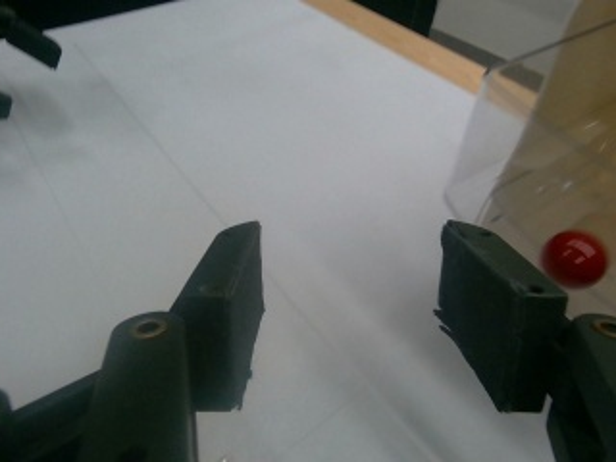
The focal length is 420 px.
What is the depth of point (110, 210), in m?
0.315
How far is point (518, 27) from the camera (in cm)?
159.3
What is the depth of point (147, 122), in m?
0.389
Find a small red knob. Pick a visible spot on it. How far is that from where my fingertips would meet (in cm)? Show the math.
Where the fingertips would meet: at (348, 255), depth ≈ 11.2 cm
Small red knob: at (574, 255), depth ≈ 11.8 cm
Forward = object depth − fingertip depth = 11.8 − 11.2 = 0.6 cm
Right of the fingertips ≈ 6.5 cm
Down from the fingertips ≈ 0.0 cm
Straight-line distance = √(forward² + right² + down²) = √(0.6² + 6.5² + 0.0²) = 6.5 cm
